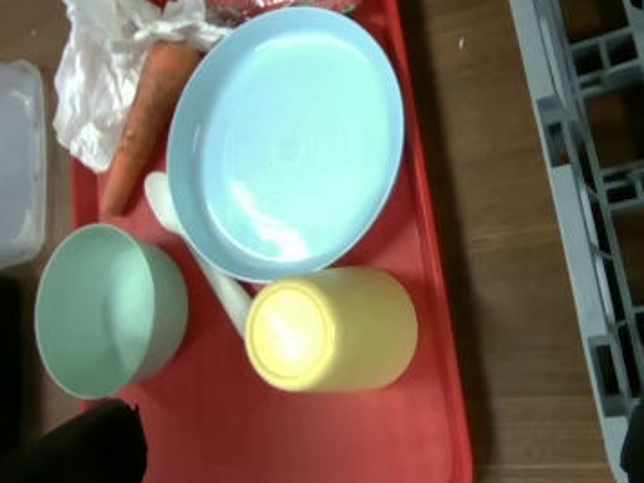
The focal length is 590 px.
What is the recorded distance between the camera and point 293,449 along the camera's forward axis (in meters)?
0.384

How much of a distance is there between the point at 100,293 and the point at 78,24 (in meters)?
0.199

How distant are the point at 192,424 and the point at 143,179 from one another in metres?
0.188

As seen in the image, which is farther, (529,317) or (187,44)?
(187,44)

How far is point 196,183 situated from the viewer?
43.7 cm

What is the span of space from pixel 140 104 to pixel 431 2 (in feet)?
0.730

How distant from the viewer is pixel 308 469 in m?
0.378

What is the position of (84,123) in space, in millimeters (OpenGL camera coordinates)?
(-187, 94, -481)

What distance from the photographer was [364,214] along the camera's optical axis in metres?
0.368

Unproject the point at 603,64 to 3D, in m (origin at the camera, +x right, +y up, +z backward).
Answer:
(0.147, 0.093, -0.289)

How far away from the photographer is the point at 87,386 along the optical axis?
1.455 ft

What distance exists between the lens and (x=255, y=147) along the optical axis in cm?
41.8

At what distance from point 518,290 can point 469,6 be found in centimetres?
17.7

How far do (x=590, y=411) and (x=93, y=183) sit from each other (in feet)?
1.337

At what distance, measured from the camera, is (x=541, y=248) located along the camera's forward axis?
31.7 cm

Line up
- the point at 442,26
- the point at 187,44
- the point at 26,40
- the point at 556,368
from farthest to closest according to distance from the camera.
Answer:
the point at 26,40 > the point at 187,44 > the point at 442,26 > the point at 556,368

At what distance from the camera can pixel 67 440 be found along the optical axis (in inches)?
3.15

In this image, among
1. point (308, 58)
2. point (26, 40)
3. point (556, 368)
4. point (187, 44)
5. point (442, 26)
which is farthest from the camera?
point (26, 40)

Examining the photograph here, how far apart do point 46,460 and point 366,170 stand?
0.312m

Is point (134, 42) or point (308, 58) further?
point (134, 42)

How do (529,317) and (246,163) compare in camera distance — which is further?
(246,163)

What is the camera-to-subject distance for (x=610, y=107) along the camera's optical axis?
29.9 cm

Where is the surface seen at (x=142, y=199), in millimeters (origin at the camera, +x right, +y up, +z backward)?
(-139, 33, -473)
